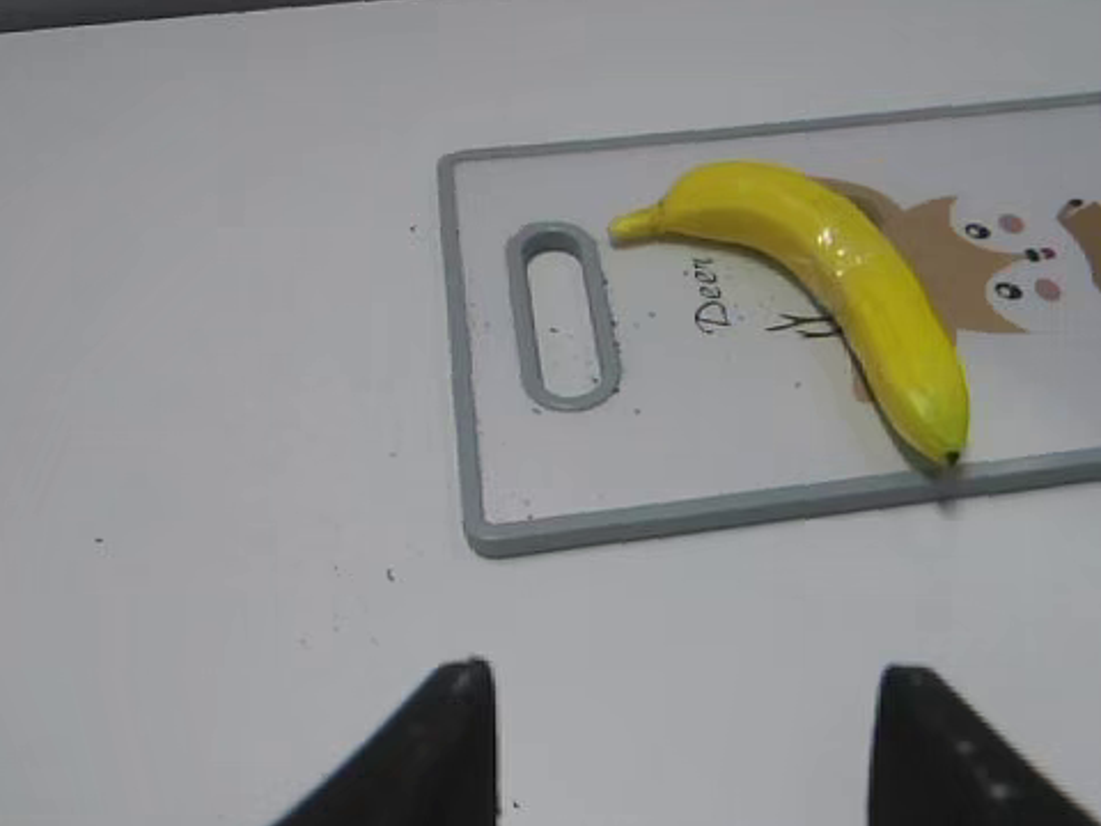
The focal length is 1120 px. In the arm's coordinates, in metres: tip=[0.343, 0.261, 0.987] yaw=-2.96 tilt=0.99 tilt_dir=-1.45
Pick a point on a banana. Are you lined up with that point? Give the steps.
Banana: pixel (762, 207)
Spot straight below the gripper: below the picture
Offset right in the picture: about 0.056 m
Offset up in the picture: about 0.323 m
Picture right, in the arm's axes = (cos(yaw), sin(yaw)) = (cos(-2.96), sin(-2.96)) = (-0.984, -0.181)
Picture up, in the arm's axes = (-sin(yaw), cos(yaw)) = (0.181, -0.984)
Move = offset right * picture right + offset up * picture up = 0.056 * (-0.984, -0.181) + 0.323 * (0.181, -0.984) = (0.003, -0.328) m
Goal = tip + move = (0.343, 0.261) + (0.003, -0.328) = (0.346, -0.067) m
Distance to move = sqrt(0.003^2 + (-0.328)^2) = 0.328 m
Lined up (within 0.02 m)? 0.328 >= 0.02, so no
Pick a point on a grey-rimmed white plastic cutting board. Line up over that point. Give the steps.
Grey-rimmed white plastic cutting board: pixel (728, 416)
Spot straight below the gripper: below the picture
Offset right in the picture: about 0.042 m
Offset up in the picture: about 0.231 m
Picture right, in the arm's axes = (cos(yaw), sin(yaw)) = (cos(-2.96), sin(-2.96)) = (-0.984, -0.181)
Picture up, in the arm's axes = (-sin(yaw), cos(yaw)) = (0.181, -0.984)
Move = offset right * picture right + offset up * picture up = 0.042 * (-0.984, -0.181) + 0.231 * (0.181, -0.984) = (0.000, -0.235) m
Goal = tip + move = (0.343, 0.261) + (0.000, -0.235) = (0.343, 0.026) m
Distance to move = sqrt(0.000^2 + (-0.235)^2) = 0.235 m
Lined up before the move (within 0.02 m)? 0.235 >= 0.02, so no
